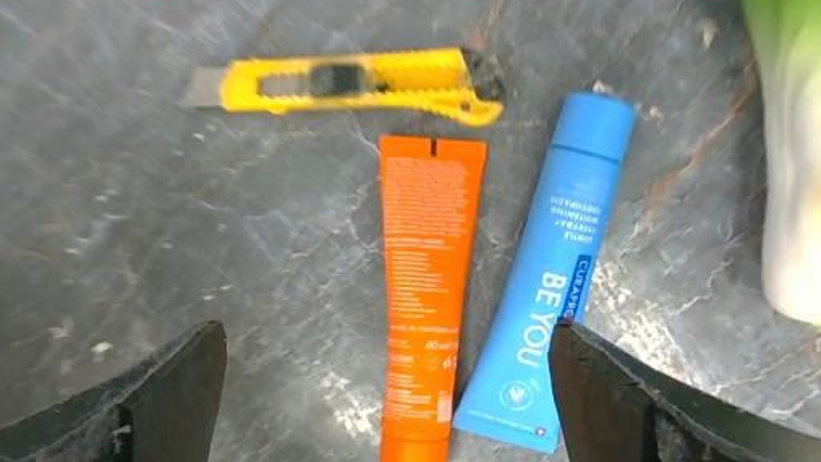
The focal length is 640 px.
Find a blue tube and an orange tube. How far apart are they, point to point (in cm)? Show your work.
Blue tube: at (548, 295), depth ≈ 25.4 cm
Orange tube: at (425, 312), depth ≈ 26.1 cm
Offset across the image ≈ 5.0 cm
Depth offset = 26.1 - 25.4 = 0.7 cm
Total distance = √(offset across the image² + depth offset²) = √(5.0² + 0.7²) = 5.0 cm
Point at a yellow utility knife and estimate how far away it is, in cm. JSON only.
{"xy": [348, 83], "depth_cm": 28.4}
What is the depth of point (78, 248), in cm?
31.8
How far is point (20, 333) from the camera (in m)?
0.326
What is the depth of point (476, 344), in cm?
28.2
